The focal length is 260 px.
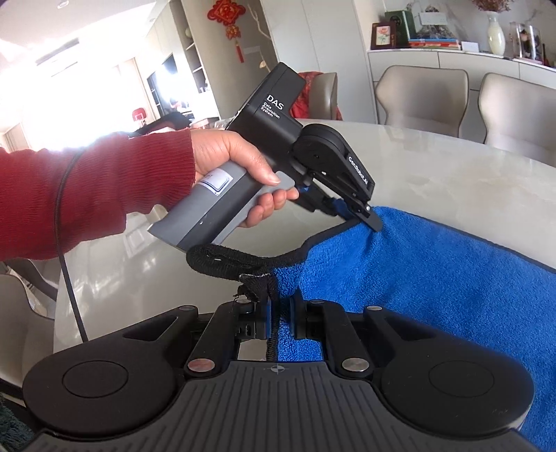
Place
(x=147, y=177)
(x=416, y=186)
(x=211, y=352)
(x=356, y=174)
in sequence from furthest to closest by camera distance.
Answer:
1. (x=416, y=186)
2. (x=356, y=174)
3. (x=147, y=177)
4. (x=211, y=352)

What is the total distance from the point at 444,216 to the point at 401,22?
143.3cm

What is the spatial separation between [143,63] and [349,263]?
529.8 centimetres

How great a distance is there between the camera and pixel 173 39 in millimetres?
2535

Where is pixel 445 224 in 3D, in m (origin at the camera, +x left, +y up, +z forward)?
(-0.211, 0.008, 0.284)

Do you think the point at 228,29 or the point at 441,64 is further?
the point at 228,29

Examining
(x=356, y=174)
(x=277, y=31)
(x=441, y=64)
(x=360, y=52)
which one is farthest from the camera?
(x=277, y=31)

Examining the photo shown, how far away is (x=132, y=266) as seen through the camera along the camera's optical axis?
1.297ft

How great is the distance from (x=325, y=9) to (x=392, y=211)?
151.8cm

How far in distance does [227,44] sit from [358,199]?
3233 mm

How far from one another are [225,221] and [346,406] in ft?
0.60

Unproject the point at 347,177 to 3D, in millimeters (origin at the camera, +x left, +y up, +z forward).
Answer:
(-61, 48, 226)

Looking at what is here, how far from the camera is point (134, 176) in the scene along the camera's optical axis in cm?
17.1

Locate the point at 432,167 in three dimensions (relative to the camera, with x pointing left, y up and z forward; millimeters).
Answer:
(-280, 116, 410)

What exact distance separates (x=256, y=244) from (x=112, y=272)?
27.6cm

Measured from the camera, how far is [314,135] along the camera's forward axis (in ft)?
0.66

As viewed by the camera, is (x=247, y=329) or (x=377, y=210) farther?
(x=377, y=210)

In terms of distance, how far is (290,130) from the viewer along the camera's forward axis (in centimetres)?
21.1

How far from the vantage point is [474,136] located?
90.9cm

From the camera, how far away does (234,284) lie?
1.009 feet

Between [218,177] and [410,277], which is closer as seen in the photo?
[218,177]

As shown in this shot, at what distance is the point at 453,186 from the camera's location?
0.35 meters

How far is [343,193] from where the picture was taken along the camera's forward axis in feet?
0.82
